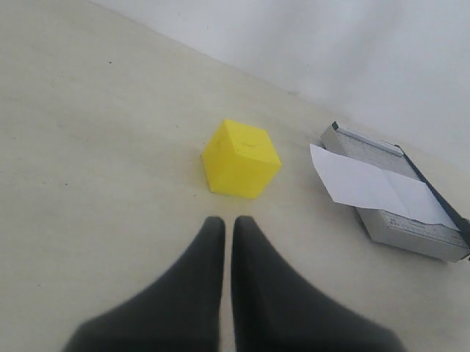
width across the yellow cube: 9 cm.
